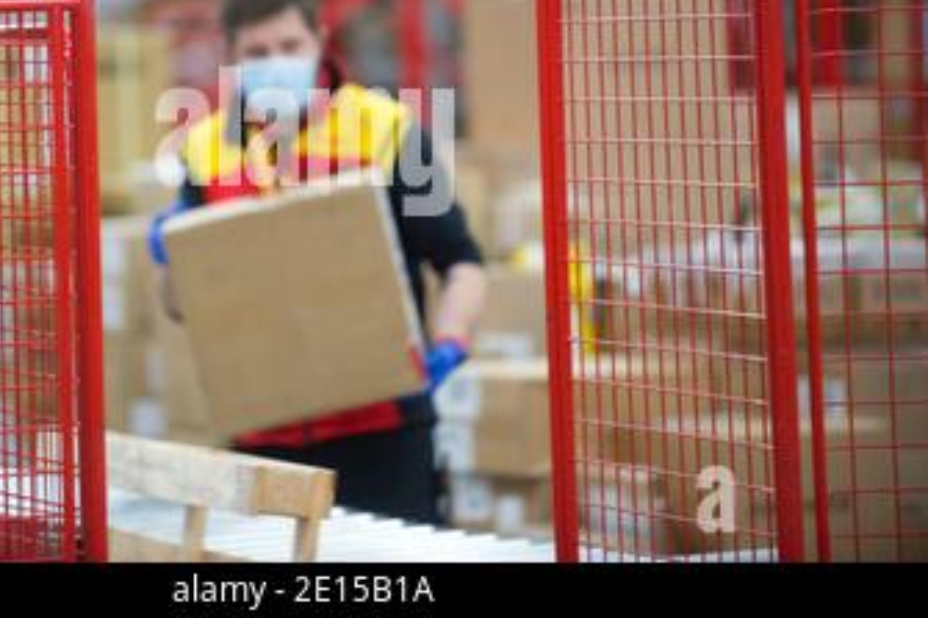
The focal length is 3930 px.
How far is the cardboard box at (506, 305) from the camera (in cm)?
1168.6
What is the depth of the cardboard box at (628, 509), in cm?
934.9
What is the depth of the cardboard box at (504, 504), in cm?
1044.9
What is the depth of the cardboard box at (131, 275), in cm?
1255.4
